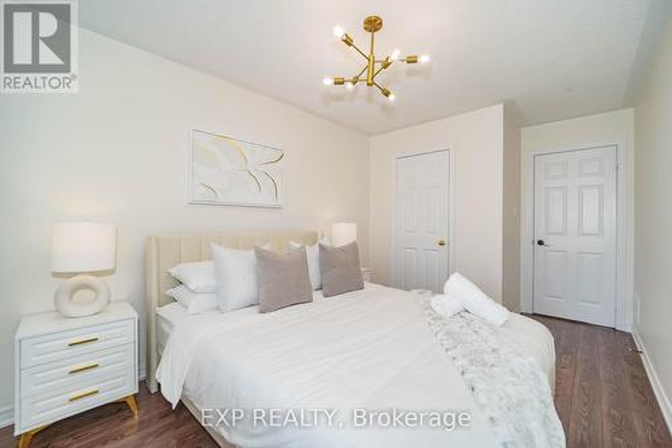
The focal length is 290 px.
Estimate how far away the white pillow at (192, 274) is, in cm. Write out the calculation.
Opposite edges: (168, 272), (214, 272)
Actual size ≈ 32.5 cm
Size in the image = 214 - 168 = 46 px
Distance = focal length · actual size / size in the image = 290 · 32.5 / 46 = 204.9 cm
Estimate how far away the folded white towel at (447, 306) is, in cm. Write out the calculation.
Opposite edges: (432, 297), (460, 312)
Actual size ≈ 21.1 cm
Size in the image = √((460 - 432)² + (312 - 297)²) = 32 px
Distance = focal length · actual size / size in the image = 290 · 21.1 / 32 = 191.2 cm
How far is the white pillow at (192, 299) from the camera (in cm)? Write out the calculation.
Opposite edges: (166, 294), (217, 307)
Actual size ≈ 36.4 cm
Size in the image = √((217 - 166)² + (307 - 294)²) = 53 px
Distance = focal length · actual size / size in the image = 290 · 36.4 / 53 = 199.2 cm
